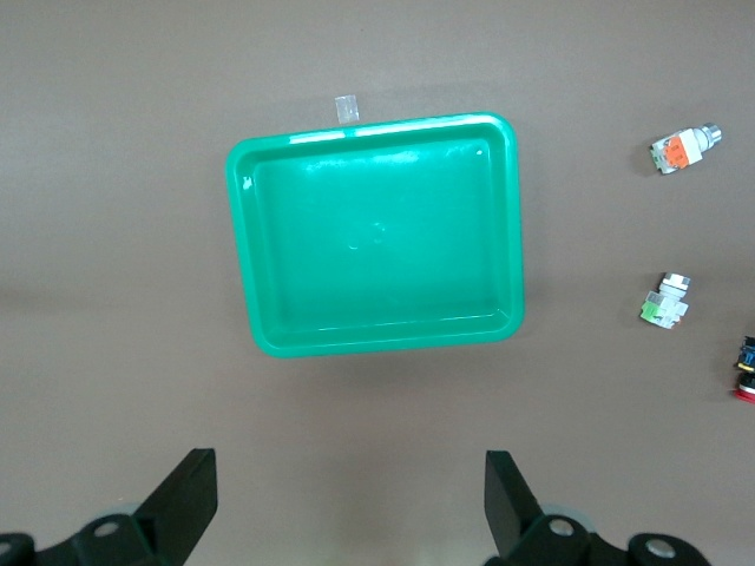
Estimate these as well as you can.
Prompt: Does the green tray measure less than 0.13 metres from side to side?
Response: No

